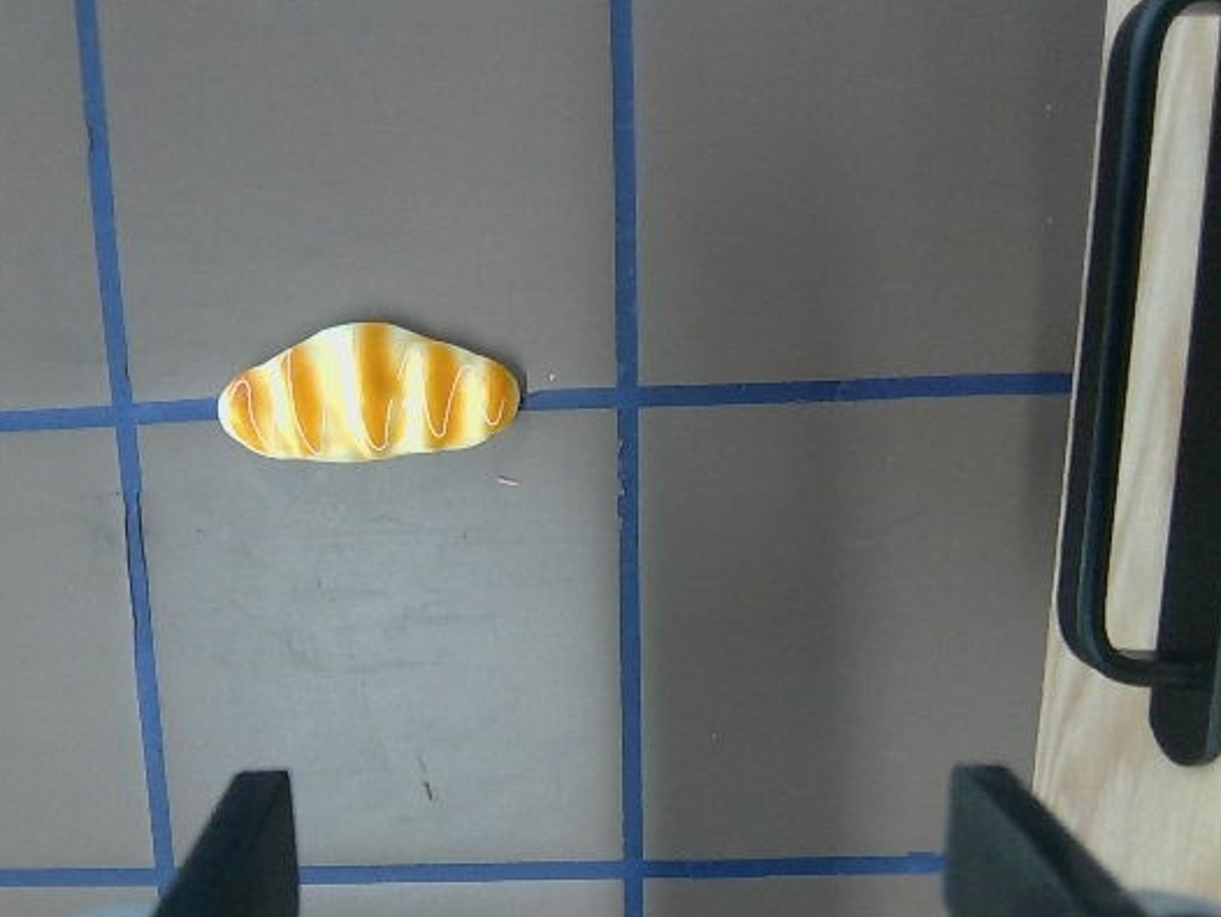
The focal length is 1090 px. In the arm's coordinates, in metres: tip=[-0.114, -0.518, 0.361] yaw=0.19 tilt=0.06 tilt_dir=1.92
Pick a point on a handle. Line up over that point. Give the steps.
Handle: at (1185, 662)
Spot straight below the gripper: (590, 494)
Error right in the picture ≈ 0.156 m
Error up in the picture ≈ -0.020 m
Picture right, in the arm's axes = (cos(yaw), sin(yaw)) = (cos(0.19), sin(0.19)) = (0.982, 0.189)
Picture up, in the arm's axes = (-sin(yaw), cos(yaw)) = (-0.189, 0.982)
Move = error right × picture right + error up × picture up = 0.156 × (0.982, 0.189) + (-0.020) × (-0.189, 0.982) = (0.157, 0.010) m
New position = tip + move = (-0.114, -0.518) + (0.157, 0.010) = (0.043, -0.508) m
Length of the move = √(0.157² + 0.010²) = 0.157 m
Lined up before moving (within 0.02 m)? 0.157 ≥ 0.02, so no
